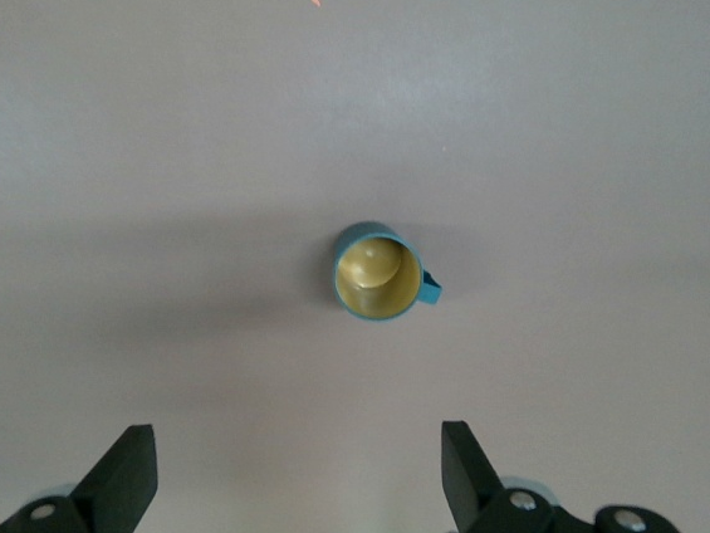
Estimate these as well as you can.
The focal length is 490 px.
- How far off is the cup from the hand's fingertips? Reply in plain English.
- 37.4 cm away.
